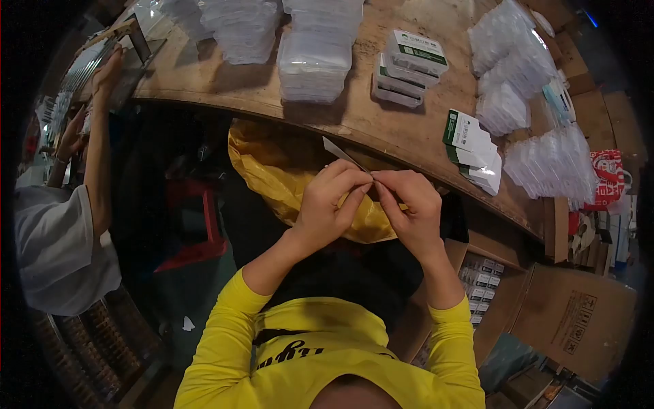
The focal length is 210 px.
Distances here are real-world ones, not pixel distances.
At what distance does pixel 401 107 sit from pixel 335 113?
117 millimetres

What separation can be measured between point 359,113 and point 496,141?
0.325 m

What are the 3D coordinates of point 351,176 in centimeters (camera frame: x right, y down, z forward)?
(1.7, -3.8, 20.2)

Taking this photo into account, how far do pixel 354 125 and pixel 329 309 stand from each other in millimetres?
315

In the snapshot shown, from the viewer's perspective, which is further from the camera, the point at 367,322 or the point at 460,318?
the point at 367,322

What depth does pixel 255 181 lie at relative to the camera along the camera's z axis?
0.388 m

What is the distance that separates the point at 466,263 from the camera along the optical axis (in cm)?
72.5

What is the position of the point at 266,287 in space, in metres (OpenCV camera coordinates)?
(-0.089, 0.094, 0.253)

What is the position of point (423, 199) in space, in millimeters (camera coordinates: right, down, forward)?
(90, -16, 195)

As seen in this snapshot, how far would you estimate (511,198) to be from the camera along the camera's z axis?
347mm

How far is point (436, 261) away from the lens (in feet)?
0.742

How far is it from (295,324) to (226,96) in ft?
1.333

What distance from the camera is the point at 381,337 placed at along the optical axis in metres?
0.371

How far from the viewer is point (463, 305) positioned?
264mm

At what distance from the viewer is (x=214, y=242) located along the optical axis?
0.769 metres

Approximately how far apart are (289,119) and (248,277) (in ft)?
0.763

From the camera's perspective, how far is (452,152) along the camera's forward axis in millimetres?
317

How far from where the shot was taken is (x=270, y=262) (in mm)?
242

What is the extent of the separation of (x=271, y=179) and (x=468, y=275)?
0.781 m
